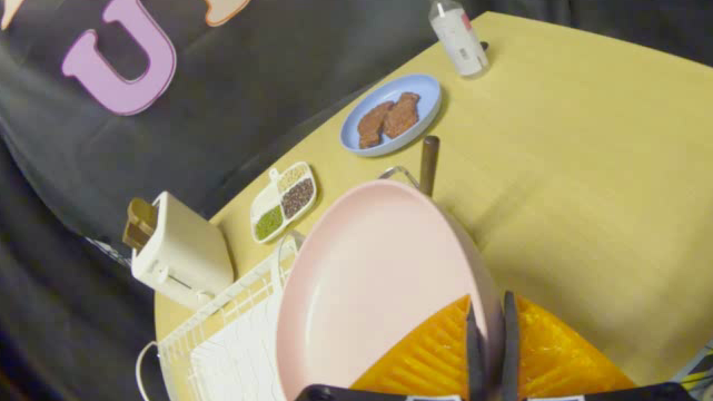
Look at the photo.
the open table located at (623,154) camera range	0.31 meters
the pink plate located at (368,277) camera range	0.24 meters
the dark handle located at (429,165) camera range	0.26 meters
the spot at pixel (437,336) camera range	0.11 meters
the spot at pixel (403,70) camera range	0.74 meters
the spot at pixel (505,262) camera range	0.33 meters
